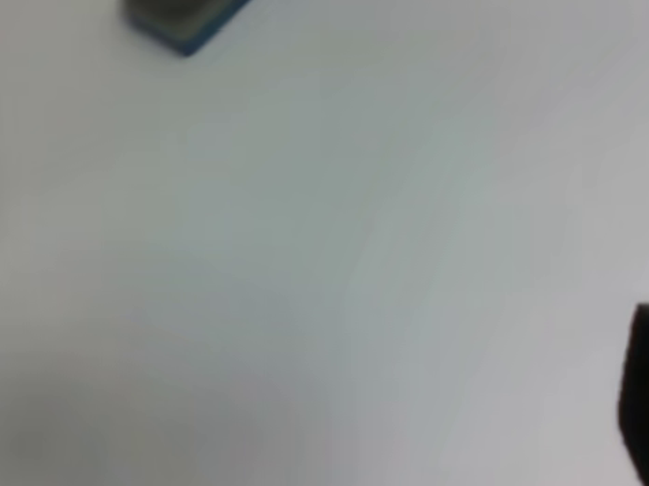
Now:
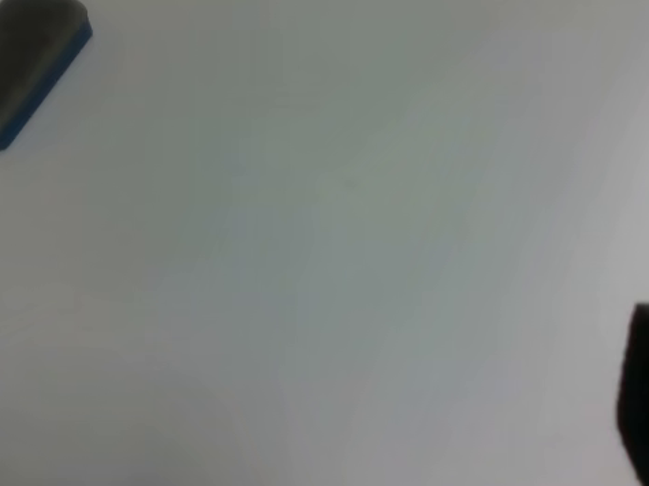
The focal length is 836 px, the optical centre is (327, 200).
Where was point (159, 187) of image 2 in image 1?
[329, 125]
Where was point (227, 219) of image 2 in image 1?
[390, 171]
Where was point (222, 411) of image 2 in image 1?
[348, 360]
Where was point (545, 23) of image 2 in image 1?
out of view
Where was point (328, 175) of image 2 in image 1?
[503, 149]
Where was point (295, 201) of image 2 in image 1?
[463, 169]
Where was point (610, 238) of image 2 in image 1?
out of view
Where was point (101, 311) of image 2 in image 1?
[252, 234]
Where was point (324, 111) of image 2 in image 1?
[512, 82]
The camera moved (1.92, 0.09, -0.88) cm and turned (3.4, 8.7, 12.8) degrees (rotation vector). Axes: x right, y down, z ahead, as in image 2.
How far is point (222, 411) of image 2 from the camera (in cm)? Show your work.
In image 1: (348, 360)
Lens distortion: small
Without the rotation = (348, 360) rotated by (-3.4, -8.7, -12.8) degrees = (262, 418)
Parallax in x = 262 − 222 = 40 px
Pixels from centre = 262 − 327 = -65 px
Depth = (focal length × move right − pixels from centre × move ahead) / parallax = (836 × 1.92 − (-65) × (-0.88)) / 40 = (1605.12 − 57.2) / 40 = 1547.92 / 40 = 38.7 cm
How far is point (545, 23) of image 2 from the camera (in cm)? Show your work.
In image 1: out of view, so can't triangulate
Depth ≈ 51.2 cm
